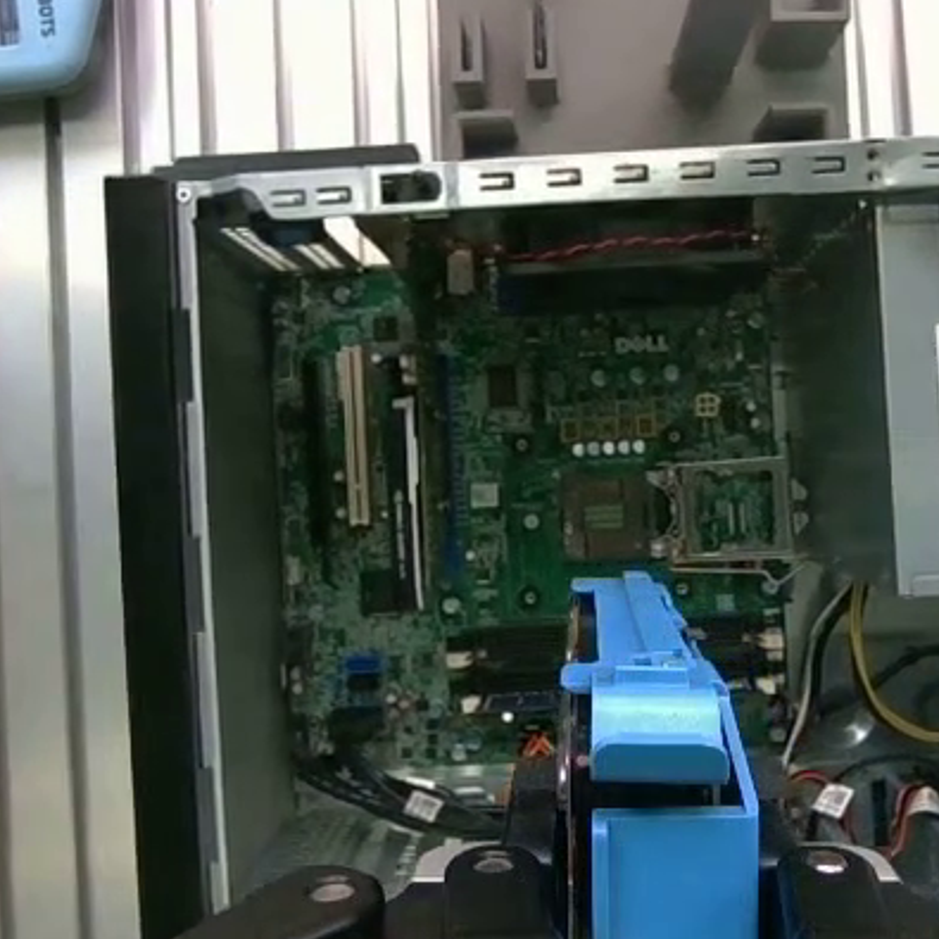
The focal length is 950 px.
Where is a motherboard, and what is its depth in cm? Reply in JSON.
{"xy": [483, 445], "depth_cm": 46.3}
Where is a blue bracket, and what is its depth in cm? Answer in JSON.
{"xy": [673, 866], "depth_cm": 12.0}
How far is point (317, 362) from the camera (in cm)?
45.5
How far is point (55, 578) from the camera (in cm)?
47.7
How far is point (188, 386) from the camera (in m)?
0.310
